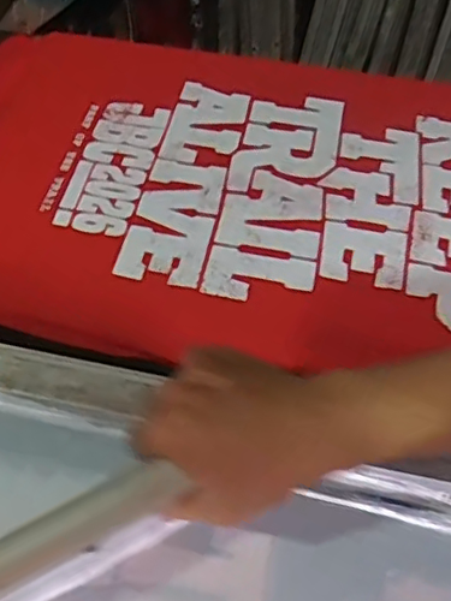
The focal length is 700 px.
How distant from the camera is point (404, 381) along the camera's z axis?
377mm

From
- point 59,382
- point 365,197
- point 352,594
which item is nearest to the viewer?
point 352,594

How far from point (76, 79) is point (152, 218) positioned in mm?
230

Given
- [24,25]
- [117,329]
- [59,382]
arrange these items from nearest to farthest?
[59,382]
[117,329]
[24,25]

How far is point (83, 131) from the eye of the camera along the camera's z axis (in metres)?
0.75

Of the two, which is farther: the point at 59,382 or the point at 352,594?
the point at 59,382

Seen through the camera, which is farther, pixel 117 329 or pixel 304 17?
pixel 304 17

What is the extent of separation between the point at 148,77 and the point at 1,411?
16.55 inches

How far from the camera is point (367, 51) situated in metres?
1.75

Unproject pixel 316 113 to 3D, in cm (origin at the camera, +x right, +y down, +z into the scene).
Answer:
(10.0, -20.6, 76.4)

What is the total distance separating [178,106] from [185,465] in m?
0.48

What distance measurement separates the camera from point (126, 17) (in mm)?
1793

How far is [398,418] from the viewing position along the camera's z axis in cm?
37.0

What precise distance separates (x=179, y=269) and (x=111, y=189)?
12.5 centimetres

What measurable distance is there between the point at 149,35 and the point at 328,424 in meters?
1.66

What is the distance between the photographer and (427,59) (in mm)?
1740

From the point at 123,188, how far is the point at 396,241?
0.896ft

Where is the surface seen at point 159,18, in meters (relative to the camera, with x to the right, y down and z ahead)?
(-0.170, -0.724, 1.765)

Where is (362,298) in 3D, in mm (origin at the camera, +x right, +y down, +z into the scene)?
(123, -2, 632)

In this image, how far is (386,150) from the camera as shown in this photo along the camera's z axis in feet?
2.40

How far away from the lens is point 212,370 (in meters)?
0.40

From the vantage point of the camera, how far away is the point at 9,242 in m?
0.67

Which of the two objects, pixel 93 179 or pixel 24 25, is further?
pixel 24 25
